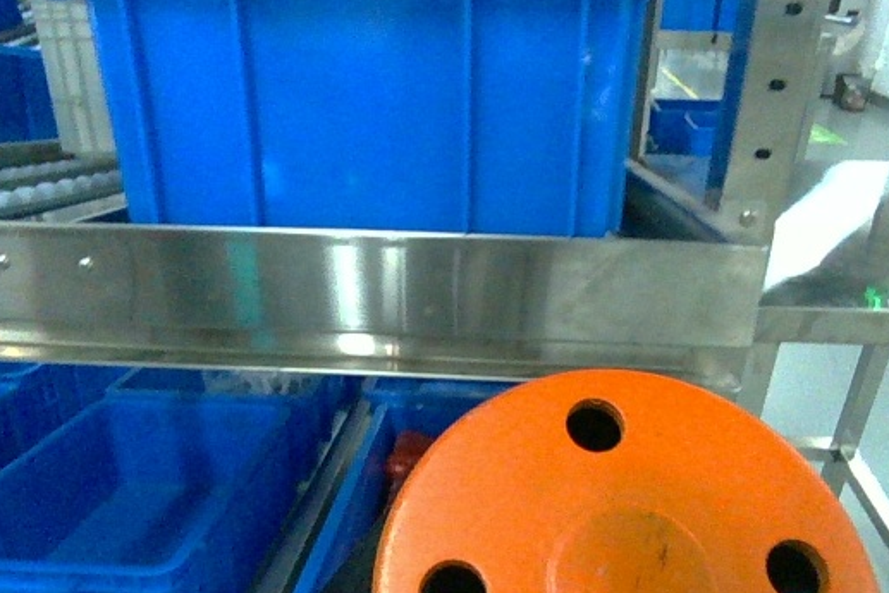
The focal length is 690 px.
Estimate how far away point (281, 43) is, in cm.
39.3
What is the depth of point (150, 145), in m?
0.421
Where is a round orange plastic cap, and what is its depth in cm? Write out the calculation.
Location: (621, 581)
Opposite edges: (377, 568), (869, 568)
Size in pixels = 869 - 377 = 492 px
Actual size: about 4.7 cm
Distance from the camera = focal length * actual size / size in pixels = 690 * 4.7 / 492 = 6.6 cm
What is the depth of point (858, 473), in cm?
140.8
